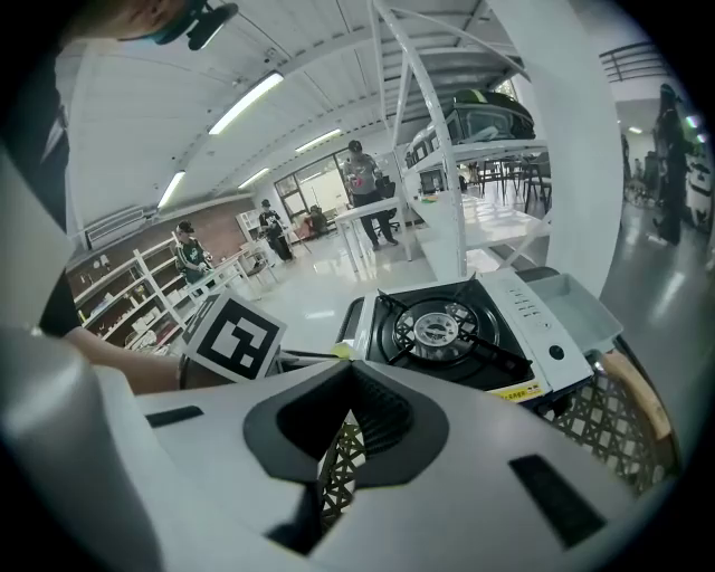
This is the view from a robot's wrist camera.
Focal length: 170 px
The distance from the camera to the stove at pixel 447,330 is 0.24 m.
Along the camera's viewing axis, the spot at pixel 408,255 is 2.05 m out.
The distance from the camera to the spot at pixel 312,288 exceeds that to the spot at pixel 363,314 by 1.99 m.
